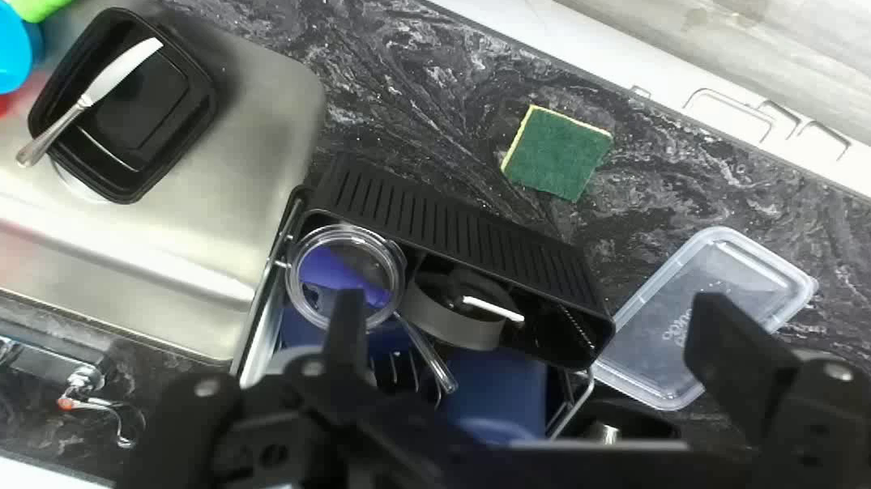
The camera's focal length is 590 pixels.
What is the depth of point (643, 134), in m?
0.558
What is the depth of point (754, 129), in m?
0.553
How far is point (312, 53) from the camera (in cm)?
53.2
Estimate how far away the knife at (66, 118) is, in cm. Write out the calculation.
Physical span ≈ 22.6 cm
Opposite edges: (18, 163), (154, 37)
Span in pixels = √((154 - 18)² + (163 - 37)²) = 185 px
Depth = focal length · physical span / span in pixels = 590 · 22.6 / 185 = 72.1 cm
